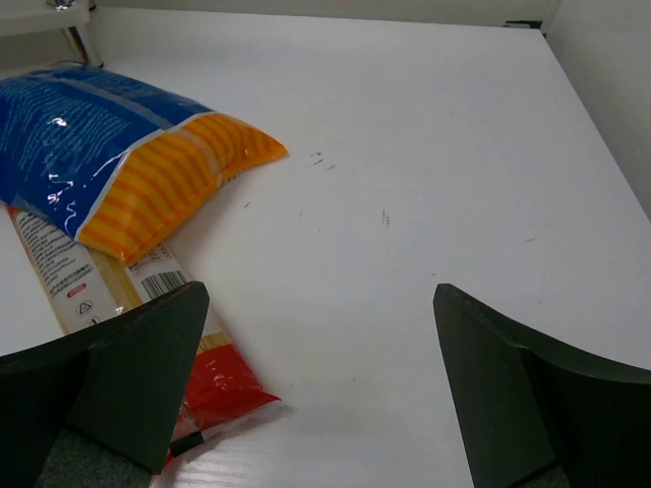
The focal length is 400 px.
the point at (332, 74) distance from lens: 0.465 metres
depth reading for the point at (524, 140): 0.408 metres
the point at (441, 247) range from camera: 0.321 metres
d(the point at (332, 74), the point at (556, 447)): 0.462 metres
